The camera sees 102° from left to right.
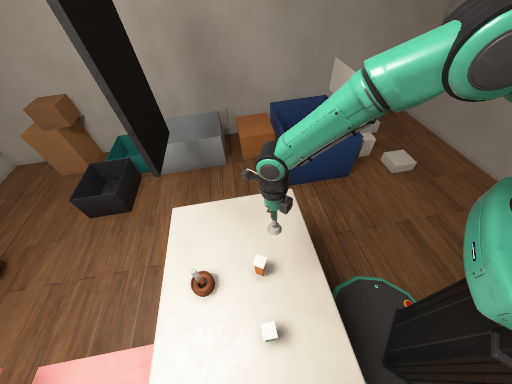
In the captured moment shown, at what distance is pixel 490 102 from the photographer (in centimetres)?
191.6

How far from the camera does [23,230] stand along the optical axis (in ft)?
6.41

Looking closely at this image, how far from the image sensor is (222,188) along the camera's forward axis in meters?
2.14

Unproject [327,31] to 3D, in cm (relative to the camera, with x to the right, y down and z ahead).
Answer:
(73.0, -163.8, 210.6)

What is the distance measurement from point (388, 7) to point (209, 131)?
2.25m

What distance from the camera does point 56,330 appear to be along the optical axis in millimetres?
1384

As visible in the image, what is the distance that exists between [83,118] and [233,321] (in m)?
2.81

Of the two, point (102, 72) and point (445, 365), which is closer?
point (445, 365)

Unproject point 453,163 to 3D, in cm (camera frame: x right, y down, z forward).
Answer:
(206.2, -29.8, 215.5)

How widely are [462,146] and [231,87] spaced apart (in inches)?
102.31

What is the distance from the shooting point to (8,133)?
2.34m

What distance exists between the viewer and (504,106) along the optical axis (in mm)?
1823

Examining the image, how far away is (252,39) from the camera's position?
2.06m

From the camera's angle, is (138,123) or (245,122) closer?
(138,123)

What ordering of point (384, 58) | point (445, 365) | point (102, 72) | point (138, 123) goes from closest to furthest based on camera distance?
point (384, 58)
point (445, 365)
point (102, 72)
point (138, 123)

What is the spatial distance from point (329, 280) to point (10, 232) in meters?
2.89

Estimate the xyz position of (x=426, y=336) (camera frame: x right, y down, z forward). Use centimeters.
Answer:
(63.6, 53.9, 77.1)

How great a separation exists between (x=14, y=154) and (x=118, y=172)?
1524mm

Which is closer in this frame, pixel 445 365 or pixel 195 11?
pixel 445 365

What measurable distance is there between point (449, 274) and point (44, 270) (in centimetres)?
308.2

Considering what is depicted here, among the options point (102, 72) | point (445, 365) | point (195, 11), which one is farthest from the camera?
point (195, 11)

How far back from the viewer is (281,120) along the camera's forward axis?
8.103ft

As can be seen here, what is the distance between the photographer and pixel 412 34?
88.65 inches
